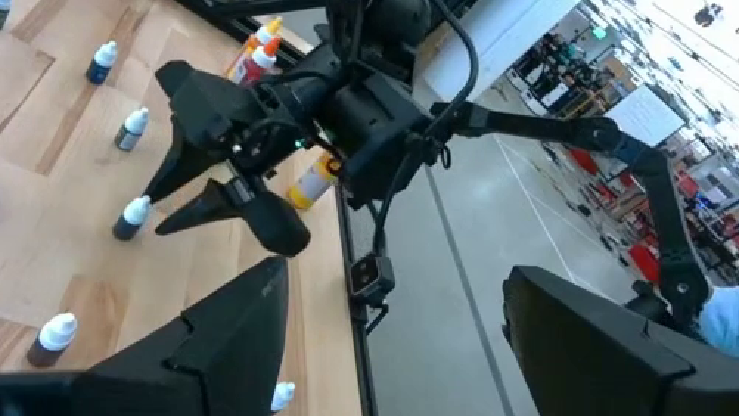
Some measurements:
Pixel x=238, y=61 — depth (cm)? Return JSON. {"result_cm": 58}
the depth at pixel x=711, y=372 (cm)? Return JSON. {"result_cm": 6}
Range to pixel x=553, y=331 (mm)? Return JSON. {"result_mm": 86}
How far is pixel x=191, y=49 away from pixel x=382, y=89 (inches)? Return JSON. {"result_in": 16}
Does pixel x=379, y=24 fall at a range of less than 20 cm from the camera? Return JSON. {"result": false}
